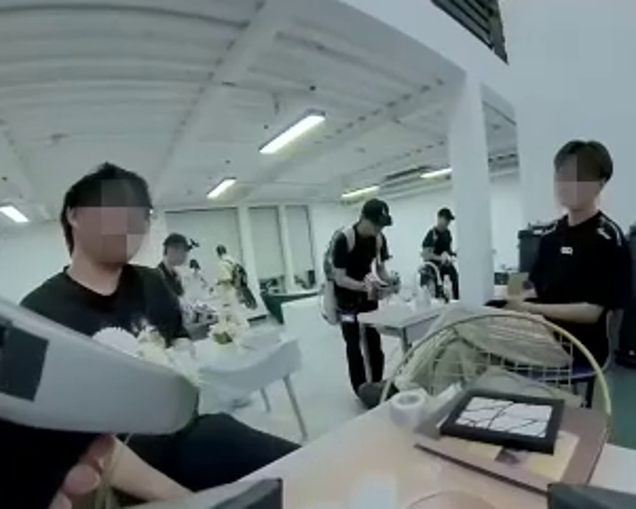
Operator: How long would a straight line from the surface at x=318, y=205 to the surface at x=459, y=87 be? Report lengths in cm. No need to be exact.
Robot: Looks like 298 cm.
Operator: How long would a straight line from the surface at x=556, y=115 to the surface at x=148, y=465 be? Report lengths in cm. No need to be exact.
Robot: Looks like 333 cm.
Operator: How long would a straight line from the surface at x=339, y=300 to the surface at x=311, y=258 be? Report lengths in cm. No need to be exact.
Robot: Looks like 291 cm.
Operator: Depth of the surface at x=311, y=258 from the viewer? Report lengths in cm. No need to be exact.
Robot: It's roughly 509 cm from the lens.
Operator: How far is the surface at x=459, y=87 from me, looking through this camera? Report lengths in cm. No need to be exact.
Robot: Maybe 228 cm.
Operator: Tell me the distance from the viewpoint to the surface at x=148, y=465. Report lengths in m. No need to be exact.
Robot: The depth is 0.58 m.
